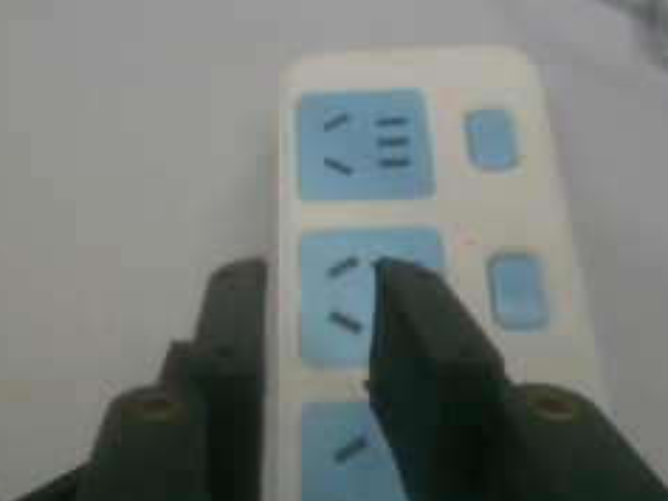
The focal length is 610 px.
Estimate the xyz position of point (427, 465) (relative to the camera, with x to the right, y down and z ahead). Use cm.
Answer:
(1.1, 2.7, 7.8)

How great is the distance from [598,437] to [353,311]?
8.0 cm

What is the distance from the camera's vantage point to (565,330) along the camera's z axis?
14.3cm

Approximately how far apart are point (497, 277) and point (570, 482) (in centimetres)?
9.0

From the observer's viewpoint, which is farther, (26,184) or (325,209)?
(26,184)

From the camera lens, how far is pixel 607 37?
0.714 feet

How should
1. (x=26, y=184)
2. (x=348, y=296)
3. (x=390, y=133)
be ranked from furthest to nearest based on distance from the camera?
1. (x=26, y=184)
2. (x=390, y=133)
3. (x=348, y=296)

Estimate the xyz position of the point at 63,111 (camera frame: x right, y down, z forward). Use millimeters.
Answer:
(-92, -48, 201)

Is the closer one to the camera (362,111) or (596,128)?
(362,111)

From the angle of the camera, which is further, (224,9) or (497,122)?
(224,9)

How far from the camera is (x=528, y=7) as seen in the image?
0.733ft

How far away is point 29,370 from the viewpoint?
164 mm

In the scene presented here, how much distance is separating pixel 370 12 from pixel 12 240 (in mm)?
144

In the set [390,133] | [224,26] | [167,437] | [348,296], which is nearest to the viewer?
[167,437]

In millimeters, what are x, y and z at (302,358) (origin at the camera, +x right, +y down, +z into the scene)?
(-7, 25, 138)

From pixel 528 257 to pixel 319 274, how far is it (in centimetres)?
4.9

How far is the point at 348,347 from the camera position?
0.457 ft

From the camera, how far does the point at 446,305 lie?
0.09 m

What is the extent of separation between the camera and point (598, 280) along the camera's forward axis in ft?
0.59

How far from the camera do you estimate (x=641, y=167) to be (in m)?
0.20

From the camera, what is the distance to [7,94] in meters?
0.20

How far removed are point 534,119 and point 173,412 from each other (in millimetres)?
133

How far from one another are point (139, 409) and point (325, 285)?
0.08m
